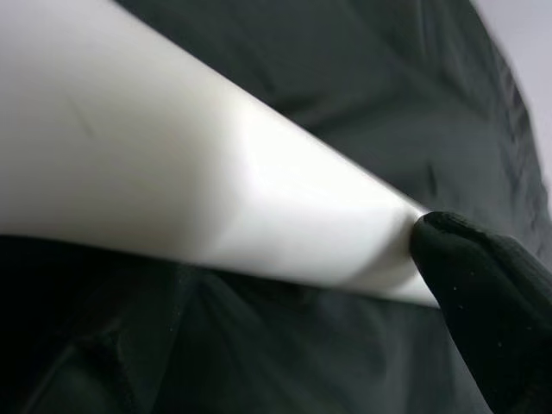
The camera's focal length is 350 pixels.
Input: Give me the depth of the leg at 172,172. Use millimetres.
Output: 57
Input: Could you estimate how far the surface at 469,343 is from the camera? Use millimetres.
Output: 71
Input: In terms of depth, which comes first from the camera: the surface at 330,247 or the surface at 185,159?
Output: surface at 185,159
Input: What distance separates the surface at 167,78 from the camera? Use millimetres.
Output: 58
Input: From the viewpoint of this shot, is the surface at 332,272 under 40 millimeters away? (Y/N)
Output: N.
